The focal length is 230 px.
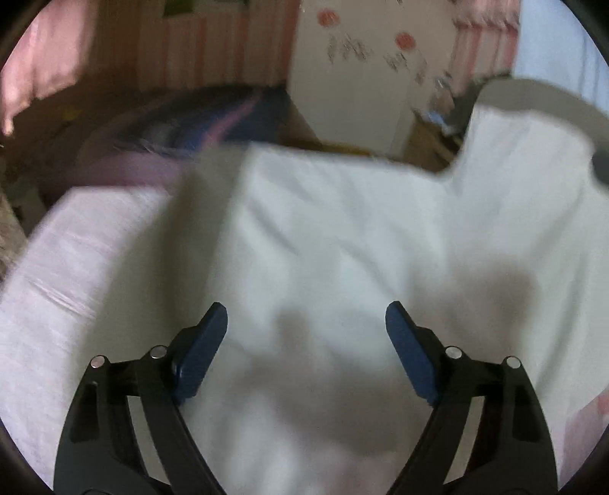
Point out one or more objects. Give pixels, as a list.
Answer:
- pink bedspread [76,244]
- large white garment [343,244]

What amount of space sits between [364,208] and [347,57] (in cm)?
222.7

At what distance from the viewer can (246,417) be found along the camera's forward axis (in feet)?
0.397

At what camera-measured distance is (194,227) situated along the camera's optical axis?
193mm

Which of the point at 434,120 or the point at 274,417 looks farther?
the point at 434,120

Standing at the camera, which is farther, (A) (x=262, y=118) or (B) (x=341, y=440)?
(A) (x=262, y=118)

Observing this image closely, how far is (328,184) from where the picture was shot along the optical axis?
247 mm

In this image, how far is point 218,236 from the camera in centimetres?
19.6

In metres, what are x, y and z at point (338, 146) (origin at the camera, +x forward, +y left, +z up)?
(2.311, -0.359, 1.034)

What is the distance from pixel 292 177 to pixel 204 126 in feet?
3.468

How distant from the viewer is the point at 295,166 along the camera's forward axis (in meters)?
0.254

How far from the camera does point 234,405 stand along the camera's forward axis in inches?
4.89

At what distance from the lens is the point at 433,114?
4.431 feet

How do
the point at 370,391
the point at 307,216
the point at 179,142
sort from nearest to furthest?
the point at 370,391
the point at 307,216
the point at 179,142

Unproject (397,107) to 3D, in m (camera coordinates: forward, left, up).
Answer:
(1.961, -0.944, 1.391)

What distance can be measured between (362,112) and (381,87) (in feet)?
1.120

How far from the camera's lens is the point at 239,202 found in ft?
0.736

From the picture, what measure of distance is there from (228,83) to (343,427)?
3.115 m
